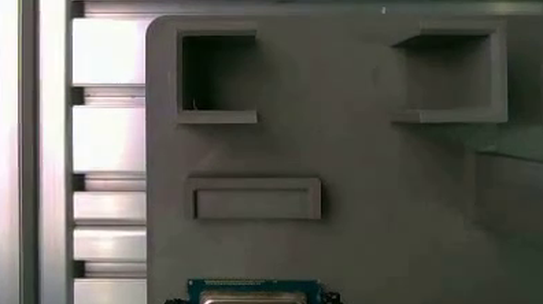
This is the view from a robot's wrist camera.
Width across the grey fixture block at (214, 197), please.
0.7 in
What size is the grey fixture block at (214, 197) along its longest edge?
2.2 in
How far from the camera would you say the grey fixture block at (214, 197) is?
9.1 in
